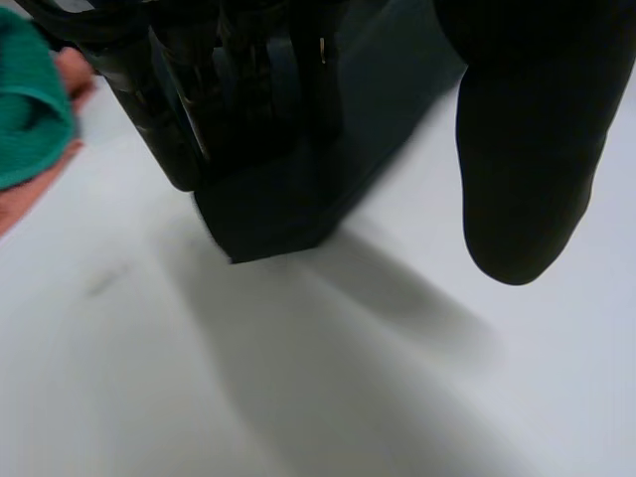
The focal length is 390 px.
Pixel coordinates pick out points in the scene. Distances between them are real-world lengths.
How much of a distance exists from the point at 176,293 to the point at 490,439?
157mm

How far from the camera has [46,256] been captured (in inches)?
9.20

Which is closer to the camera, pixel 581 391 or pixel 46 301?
pixel 581 391

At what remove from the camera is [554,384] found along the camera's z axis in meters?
0.15

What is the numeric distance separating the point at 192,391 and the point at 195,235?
8.5 cm

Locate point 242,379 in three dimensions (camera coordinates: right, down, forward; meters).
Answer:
(-0.034, 0.061, 0.172)

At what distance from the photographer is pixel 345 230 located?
7.64 inches

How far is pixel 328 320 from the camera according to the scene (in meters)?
0.18

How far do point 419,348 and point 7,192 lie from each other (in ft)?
0.95

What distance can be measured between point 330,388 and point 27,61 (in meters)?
0.33

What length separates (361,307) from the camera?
176mm

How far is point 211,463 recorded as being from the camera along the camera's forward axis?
6.23 inches

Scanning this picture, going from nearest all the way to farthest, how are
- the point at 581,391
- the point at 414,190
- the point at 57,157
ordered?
the point at 581,391
the point at 414,190
the point at 57,157

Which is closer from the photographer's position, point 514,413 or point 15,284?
point 514,413

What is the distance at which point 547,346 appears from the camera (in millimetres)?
153

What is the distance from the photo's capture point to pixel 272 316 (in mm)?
183

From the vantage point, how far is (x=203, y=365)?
7.06 inches

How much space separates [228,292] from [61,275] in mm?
108

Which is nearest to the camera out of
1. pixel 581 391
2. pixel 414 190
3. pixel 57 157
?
pixel 581 391

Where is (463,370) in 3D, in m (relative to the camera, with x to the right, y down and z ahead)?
(0.058, 0.051, 0.155)

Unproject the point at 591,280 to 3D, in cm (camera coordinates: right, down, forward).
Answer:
(11.3, 1.6, 16.1)

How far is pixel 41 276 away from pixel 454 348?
23.0 cm

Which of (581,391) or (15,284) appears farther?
(15,284)
